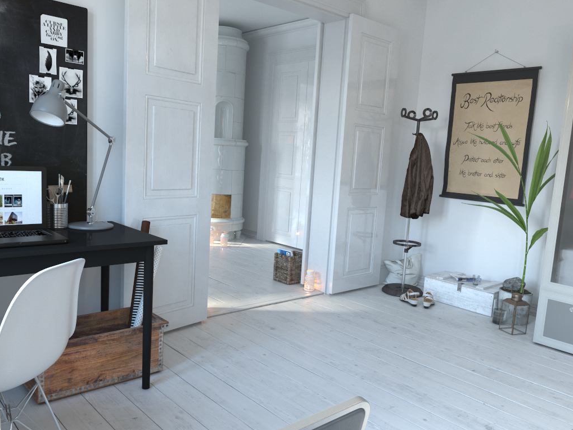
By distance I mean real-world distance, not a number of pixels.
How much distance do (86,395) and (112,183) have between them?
121cm

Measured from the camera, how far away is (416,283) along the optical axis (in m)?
4.90

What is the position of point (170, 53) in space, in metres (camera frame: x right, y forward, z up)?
(-0.69, 2.97, 0.96)

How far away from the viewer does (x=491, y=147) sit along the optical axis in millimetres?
4358

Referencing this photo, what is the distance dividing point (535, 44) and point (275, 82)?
3.30m

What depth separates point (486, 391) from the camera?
2680 millimetres

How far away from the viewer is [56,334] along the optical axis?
1643mm

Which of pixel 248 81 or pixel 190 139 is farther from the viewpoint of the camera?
pixel 248 81

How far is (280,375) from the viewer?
272cm

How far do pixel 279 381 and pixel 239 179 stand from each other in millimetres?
4227

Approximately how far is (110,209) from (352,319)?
1906mm

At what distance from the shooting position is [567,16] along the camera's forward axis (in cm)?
391

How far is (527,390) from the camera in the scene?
2712mm

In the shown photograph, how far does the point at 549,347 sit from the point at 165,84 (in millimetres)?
3054

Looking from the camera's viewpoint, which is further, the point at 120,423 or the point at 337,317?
the point at 337,317

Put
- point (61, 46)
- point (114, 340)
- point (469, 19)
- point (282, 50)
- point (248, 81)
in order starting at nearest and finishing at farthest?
point (114, 340) → point (61, 46) → point (469, 19) → point (282, 50) → point (248, 81)

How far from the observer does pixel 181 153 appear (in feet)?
10.3

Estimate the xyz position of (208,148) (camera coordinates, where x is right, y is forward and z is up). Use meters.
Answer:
(-0.51, 3.30, 0.44)

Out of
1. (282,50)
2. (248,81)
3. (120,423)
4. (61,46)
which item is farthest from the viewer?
(248,81)

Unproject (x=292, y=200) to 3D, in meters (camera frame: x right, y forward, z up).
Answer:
(0.07, 6.40, 0.19)

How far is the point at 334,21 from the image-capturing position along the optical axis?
4.19m

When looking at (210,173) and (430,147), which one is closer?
(210,173)

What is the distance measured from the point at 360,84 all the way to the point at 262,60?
9.57 ft
